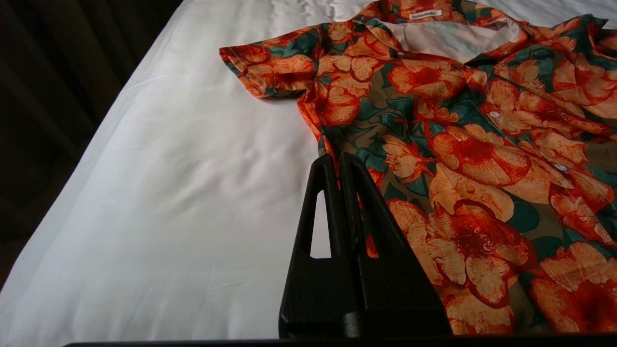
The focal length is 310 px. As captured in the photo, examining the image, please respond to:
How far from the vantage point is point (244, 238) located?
0.291m

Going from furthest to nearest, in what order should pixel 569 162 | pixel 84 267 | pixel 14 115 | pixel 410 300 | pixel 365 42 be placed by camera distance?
pixel 14 115, pixel 365 42, pixel 569 162, pixel 84 267, pixel 410 300

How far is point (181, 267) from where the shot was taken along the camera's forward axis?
271mm

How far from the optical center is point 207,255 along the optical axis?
0.915ft

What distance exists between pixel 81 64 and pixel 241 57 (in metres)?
1.081

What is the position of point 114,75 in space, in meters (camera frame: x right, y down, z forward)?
(-0.813, -0.434, 1.292)

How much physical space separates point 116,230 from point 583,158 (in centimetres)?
51.7

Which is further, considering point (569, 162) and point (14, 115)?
point (14, 115)

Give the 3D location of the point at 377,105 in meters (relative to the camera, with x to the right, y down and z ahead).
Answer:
(0.093, -0.102, 0.429)

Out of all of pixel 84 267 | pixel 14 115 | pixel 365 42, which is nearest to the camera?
pixel 84 267

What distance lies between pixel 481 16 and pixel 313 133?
488 millimetres

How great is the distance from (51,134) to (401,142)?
1.270 m

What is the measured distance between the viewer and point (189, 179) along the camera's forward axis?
13.06 inches

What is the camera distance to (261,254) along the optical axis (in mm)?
282

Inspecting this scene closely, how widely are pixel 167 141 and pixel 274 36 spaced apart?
0.326 meters

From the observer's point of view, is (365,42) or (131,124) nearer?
(131,124)

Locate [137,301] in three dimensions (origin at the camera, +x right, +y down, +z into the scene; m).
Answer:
(-0.138, 0.098, 0.251)

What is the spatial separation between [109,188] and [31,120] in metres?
1.043

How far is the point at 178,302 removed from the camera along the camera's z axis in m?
0.253

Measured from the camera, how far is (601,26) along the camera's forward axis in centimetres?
54.6

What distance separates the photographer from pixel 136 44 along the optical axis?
5.123 ft

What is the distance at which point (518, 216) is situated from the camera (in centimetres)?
31.3

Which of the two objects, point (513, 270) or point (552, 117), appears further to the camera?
point (552, 117)
